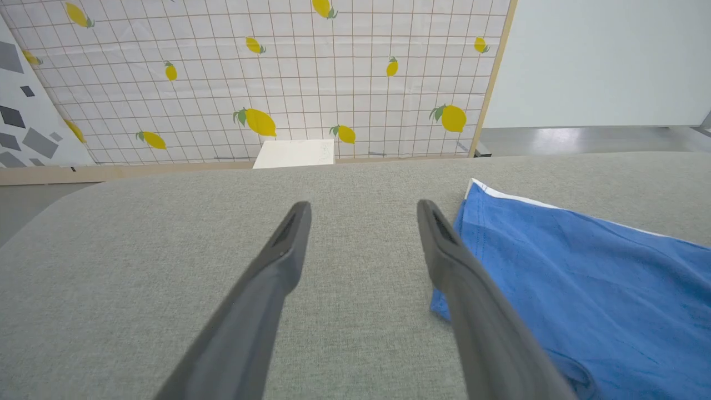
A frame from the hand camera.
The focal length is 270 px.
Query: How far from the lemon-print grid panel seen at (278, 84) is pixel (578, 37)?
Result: 0.994 m
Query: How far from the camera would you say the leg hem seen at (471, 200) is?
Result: 0.265 m
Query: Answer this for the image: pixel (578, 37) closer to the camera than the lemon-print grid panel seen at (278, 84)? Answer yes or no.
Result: no
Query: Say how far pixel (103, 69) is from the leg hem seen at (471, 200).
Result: 0.935 m
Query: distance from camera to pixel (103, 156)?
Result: 0.841 m
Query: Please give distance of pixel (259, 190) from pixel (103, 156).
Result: 0.878 m
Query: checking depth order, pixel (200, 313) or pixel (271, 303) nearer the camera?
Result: pixel (271, 303)
